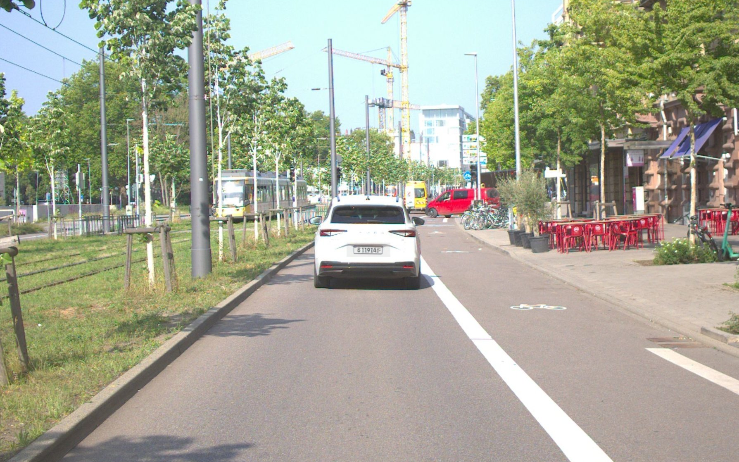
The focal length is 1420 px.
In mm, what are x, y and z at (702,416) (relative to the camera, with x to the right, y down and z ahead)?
(2373, 1315, 10105)

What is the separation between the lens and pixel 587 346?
1496 centimetres

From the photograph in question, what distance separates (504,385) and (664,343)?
4.10 metres

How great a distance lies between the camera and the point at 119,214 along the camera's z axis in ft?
246

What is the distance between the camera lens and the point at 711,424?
980cm

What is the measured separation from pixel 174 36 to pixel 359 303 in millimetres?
4635

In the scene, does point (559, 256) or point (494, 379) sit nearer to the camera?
point (494, 379)

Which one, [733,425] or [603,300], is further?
[603,300]

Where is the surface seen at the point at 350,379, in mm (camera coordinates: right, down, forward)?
(-164, 1247, 11936)

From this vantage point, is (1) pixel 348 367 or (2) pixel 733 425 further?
(1) pixel 348 367

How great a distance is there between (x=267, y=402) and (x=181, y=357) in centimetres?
277

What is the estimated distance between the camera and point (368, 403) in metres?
10.7

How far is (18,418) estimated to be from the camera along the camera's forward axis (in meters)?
9.30

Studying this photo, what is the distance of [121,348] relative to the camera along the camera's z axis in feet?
45.5

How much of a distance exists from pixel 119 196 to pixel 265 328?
59.7m

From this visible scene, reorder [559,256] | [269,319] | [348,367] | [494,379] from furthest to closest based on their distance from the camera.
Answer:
[559,256], [269,319], [348,367], [494,379]

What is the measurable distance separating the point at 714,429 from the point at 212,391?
3861 millimetres

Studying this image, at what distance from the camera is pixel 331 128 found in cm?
6148

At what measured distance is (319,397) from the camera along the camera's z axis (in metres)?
11.0

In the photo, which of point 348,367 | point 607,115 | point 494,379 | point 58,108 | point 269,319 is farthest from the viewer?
point 58,108

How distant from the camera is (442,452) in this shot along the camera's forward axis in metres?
8.48

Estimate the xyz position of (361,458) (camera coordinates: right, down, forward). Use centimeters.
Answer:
(-5, 132, 832)

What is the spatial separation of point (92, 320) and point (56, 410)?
8129 millimetres
